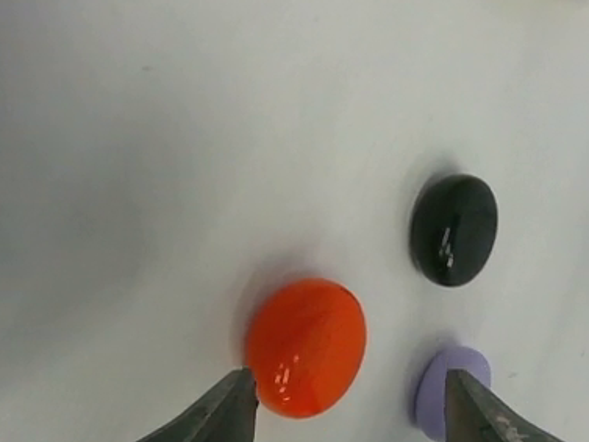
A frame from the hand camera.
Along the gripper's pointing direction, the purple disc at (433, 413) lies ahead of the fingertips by 61 mm.
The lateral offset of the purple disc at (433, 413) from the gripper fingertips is 38 mm to the right.
